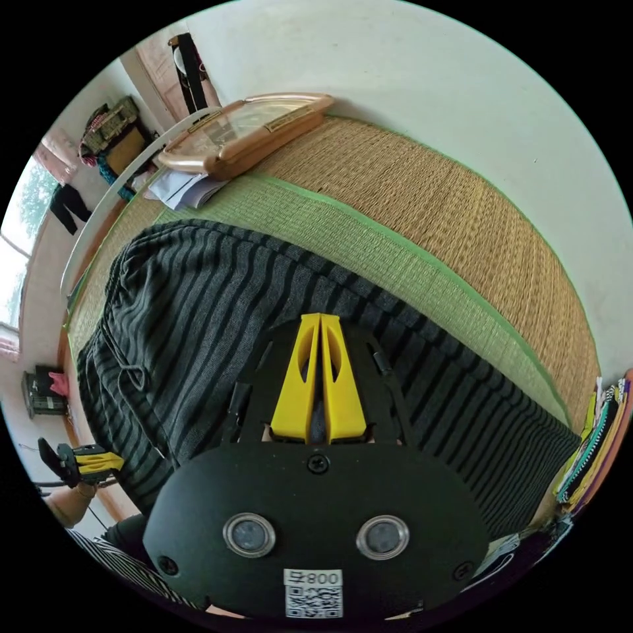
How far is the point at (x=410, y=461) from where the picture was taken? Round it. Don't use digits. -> four centimetres
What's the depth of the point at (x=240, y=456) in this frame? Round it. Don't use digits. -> four centimetres
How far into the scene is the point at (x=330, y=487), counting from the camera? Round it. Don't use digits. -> four centimetres
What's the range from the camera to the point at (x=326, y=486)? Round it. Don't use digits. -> four centimetres
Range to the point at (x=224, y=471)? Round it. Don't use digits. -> four centimetres
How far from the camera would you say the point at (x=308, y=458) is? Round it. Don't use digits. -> five centimetres
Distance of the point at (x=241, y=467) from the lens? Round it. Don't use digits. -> four centimetres
